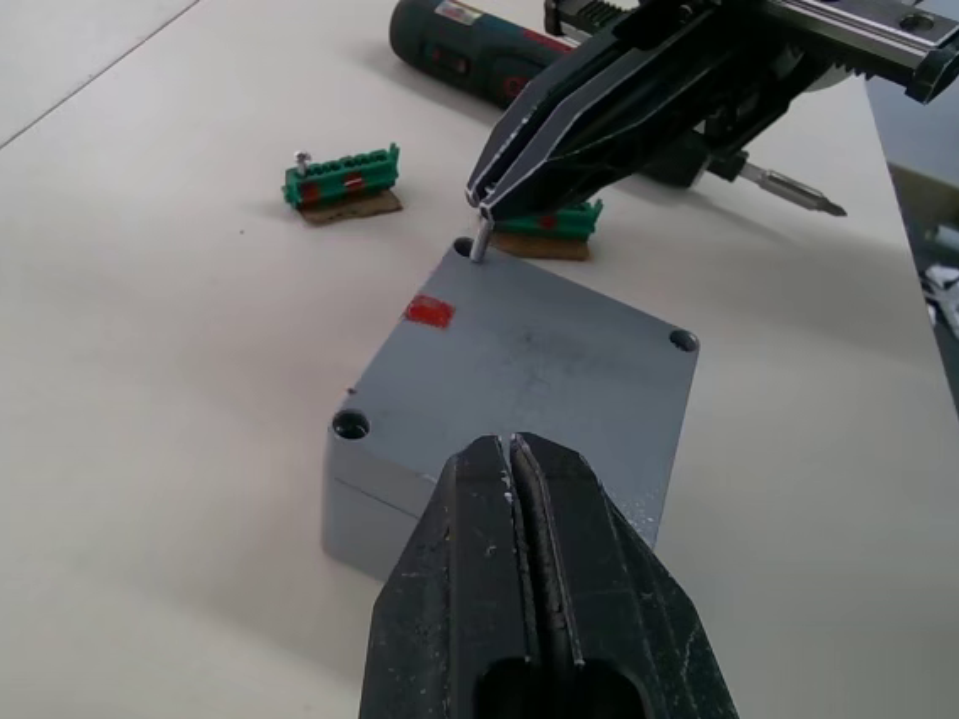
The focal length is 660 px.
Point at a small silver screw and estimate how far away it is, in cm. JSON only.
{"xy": [480, 242], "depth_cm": 16.5}
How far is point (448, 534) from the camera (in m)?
0.070
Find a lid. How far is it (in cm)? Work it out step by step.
Pixel: (536, 362)
Edge pixels: (370, 363), (679, 435)
Size in the image = sqrt((679 - 370)^2 + (435 - 363)^2) = 317 px
Real size ≈ 7.1 cm
Distance from the camera = focal length * real size / size in the image = 660 * 7.1 / 317 = 14.8 cm
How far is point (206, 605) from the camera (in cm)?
15.3
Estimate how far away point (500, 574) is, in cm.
6.4
